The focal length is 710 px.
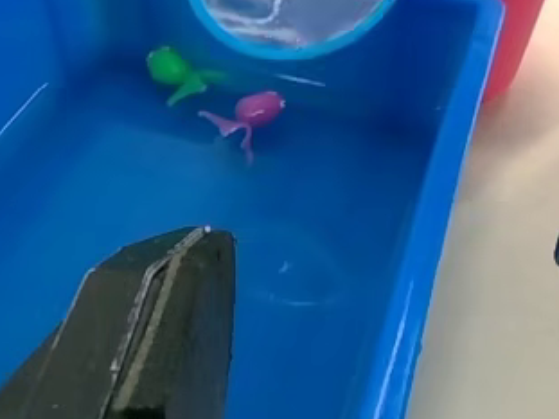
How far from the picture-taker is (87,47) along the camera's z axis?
330mm

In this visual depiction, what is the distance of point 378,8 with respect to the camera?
0.231 metres

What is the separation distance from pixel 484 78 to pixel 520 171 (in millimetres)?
110

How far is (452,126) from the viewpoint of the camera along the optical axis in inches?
8.60

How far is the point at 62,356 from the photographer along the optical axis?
6.2 cm

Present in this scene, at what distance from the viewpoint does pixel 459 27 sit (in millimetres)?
280

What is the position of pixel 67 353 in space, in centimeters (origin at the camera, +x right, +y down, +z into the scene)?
(-1.8, 1.3, 6.2)

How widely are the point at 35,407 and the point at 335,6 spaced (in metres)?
0.199

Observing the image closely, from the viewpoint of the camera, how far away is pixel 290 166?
299 millimetres

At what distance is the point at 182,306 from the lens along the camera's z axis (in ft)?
0.222

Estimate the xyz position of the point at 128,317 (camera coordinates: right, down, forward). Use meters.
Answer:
(-0.014, 0.010, 0.065)

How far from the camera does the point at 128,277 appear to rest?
0.070 meters

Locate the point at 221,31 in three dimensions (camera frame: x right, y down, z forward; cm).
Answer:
(-1.7, -5.4, 22.8)

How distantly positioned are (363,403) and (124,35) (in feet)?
0.737

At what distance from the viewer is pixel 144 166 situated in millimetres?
304
